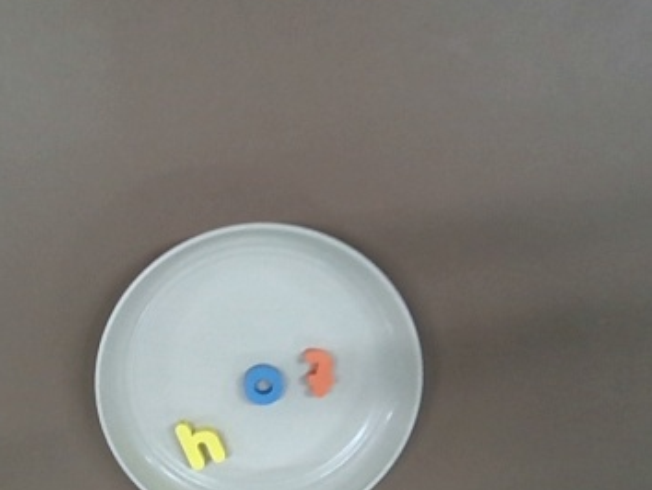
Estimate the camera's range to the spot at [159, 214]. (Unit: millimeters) 425 millimetres.
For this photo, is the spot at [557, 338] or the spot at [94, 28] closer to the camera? The spot at [94, 28].
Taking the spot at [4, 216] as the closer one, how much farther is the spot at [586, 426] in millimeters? 75 millimetres.
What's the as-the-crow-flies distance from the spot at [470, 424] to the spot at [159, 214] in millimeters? 245 millimetres.
